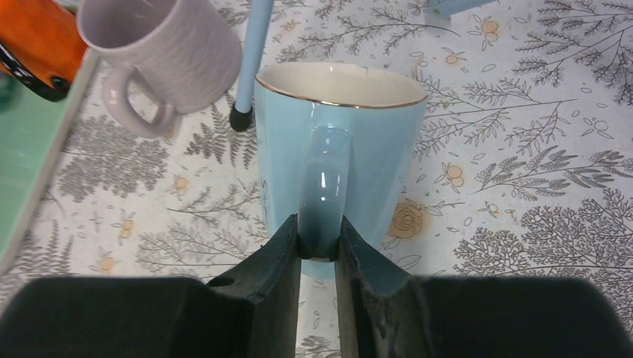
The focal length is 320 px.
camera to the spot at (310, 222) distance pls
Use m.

~0.110m

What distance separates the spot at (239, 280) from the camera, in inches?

~3.0in

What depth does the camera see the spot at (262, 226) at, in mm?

~259mm

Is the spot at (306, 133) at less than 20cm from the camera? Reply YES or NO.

YES

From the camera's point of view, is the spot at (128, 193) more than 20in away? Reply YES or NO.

NO

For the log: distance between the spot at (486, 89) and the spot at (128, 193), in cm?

~32.0cm

